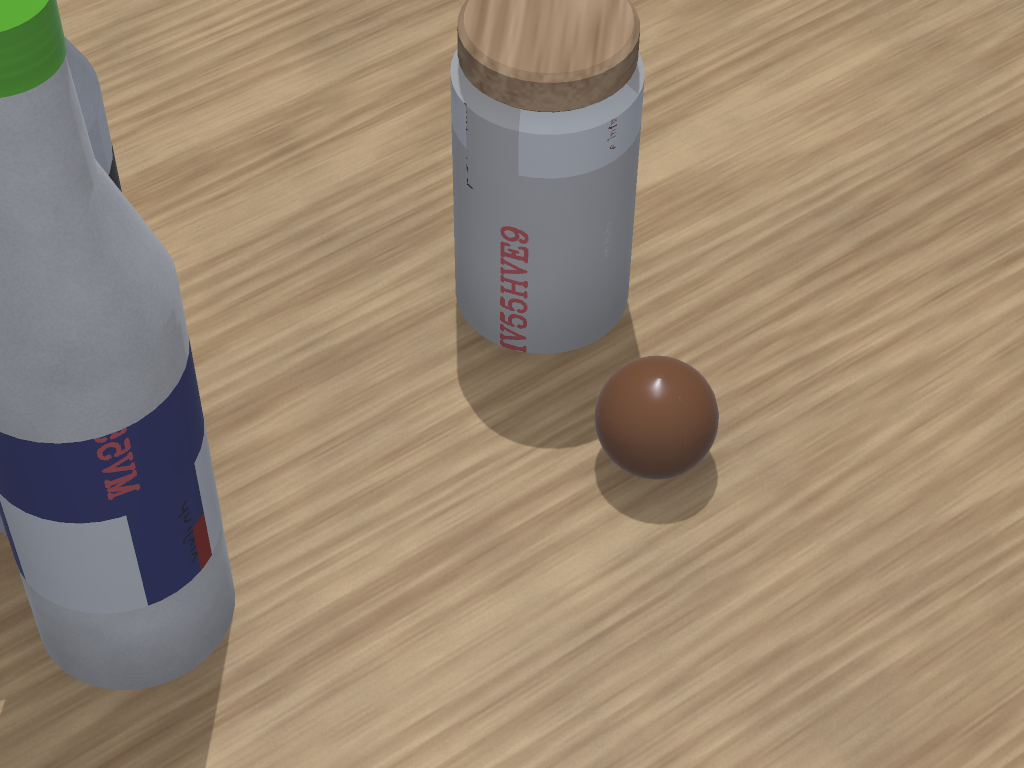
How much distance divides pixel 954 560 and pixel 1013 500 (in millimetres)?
33

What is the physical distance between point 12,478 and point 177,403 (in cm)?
4.7

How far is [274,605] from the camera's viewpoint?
0.58 metres

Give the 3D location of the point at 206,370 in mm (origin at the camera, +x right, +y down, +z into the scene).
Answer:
(-104, -5, 641)

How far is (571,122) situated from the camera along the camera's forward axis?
566mm

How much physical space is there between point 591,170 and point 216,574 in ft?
0.55

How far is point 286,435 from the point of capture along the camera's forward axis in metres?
0.62

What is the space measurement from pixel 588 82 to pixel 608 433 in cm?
11.1

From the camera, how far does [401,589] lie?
0.58 metres

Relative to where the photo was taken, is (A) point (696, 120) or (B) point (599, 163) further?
(A) point (696, 120)

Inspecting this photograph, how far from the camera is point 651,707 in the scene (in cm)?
55.4

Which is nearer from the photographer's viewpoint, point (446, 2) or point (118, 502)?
point (118, 502)

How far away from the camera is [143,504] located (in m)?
0.50

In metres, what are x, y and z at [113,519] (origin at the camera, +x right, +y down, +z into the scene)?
(-0.106, 0.036, 0.497)

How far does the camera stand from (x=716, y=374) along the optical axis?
64.1 centimetres

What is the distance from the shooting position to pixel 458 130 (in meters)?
0.59

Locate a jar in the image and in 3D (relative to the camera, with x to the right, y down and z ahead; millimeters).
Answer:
(545, 168), at (10, -66, 576)

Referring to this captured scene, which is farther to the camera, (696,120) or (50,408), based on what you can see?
(696,120)
